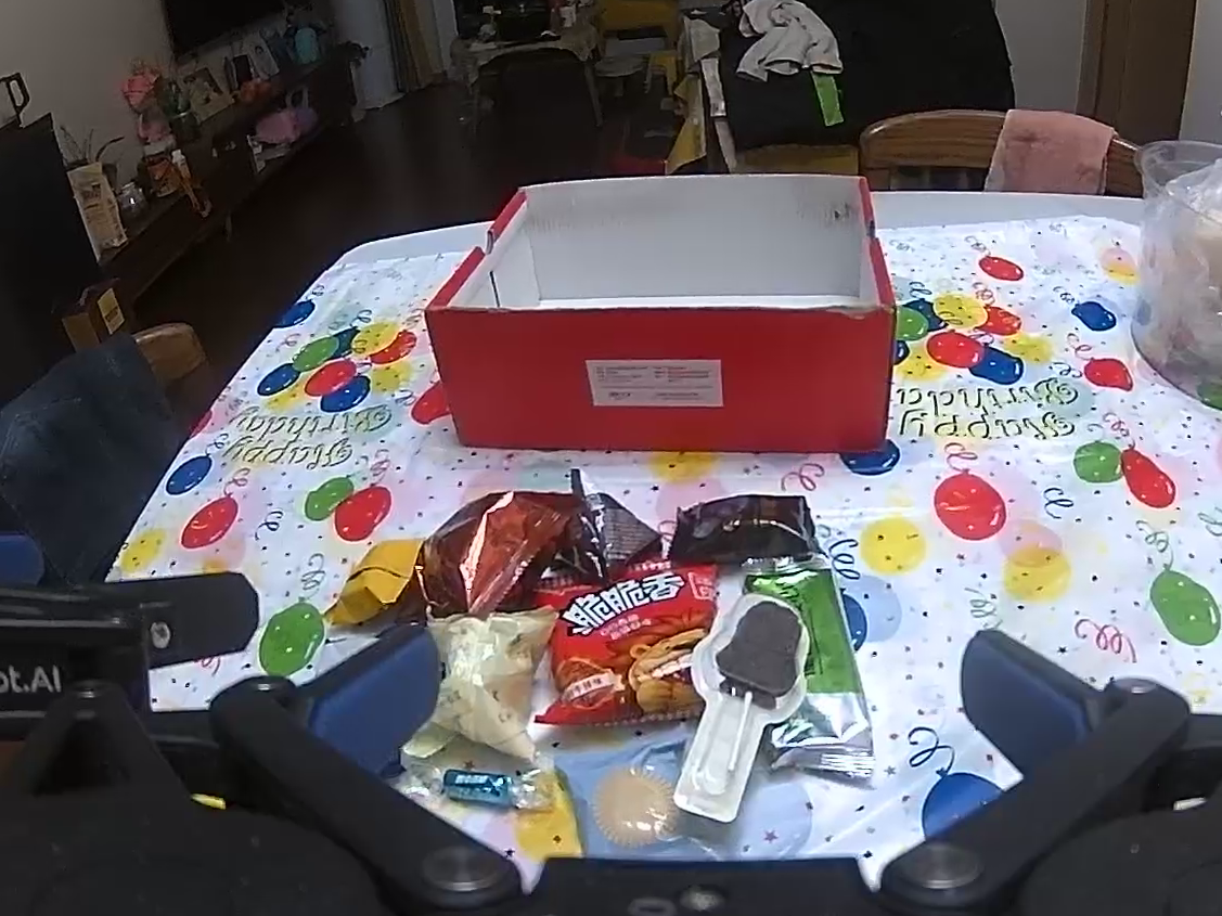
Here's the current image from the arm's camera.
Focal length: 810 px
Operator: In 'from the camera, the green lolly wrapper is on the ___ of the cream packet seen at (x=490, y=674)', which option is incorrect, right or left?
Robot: left
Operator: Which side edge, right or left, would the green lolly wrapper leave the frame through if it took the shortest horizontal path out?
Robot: right
